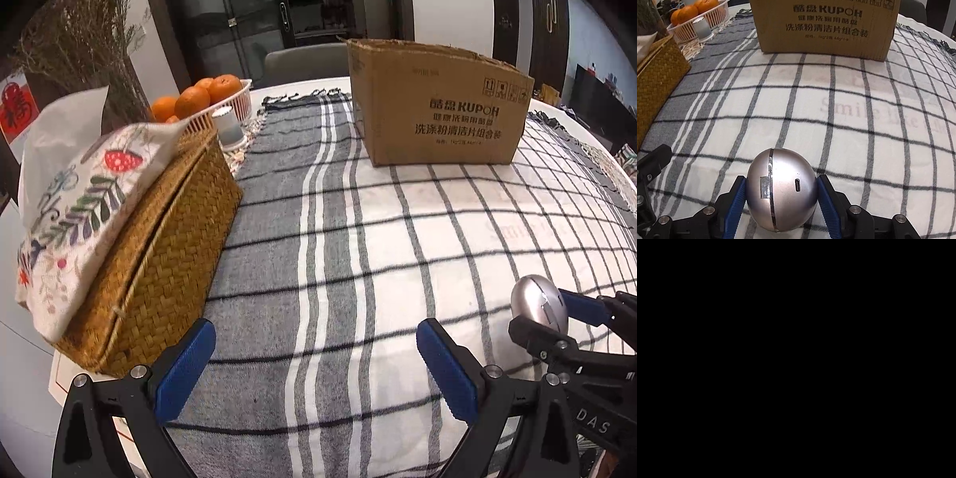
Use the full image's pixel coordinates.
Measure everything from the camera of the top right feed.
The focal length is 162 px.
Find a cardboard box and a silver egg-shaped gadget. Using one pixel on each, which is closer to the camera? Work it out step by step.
Cardboard box: pixel (824, 14), depth ≈ 18.2 cm
Silver egg-shaped gadget: pixel (781, 194), depth ≈ 9.9 cm
Comparison: 9.9 < 18.2
Closer to the camera: silver egg-shaped gadget
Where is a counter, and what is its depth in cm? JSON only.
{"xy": [883, 119], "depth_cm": 17.6}
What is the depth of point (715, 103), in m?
0.225
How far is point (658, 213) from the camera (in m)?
0.150
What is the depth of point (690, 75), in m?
0.281
